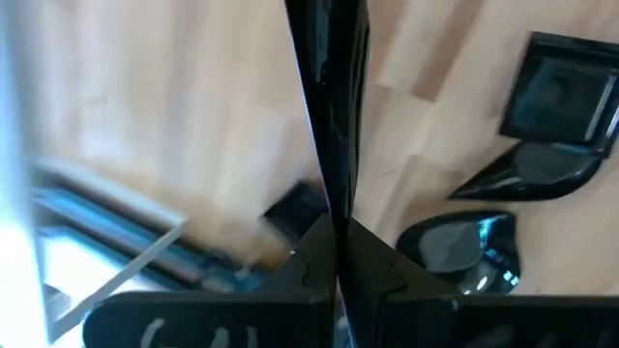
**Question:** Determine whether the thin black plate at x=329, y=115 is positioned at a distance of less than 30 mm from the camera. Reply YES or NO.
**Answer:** NO

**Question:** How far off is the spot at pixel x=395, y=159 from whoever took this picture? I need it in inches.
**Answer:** 9.6 in

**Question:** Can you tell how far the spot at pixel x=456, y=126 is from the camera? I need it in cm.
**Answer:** 22.3 cm

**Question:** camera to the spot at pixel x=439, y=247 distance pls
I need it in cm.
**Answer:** 24.5 cm

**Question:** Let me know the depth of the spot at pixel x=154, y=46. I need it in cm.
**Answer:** 26.7 cm

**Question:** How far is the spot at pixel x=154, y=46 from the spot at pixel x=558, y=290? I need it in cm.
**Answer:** 38.9 cm

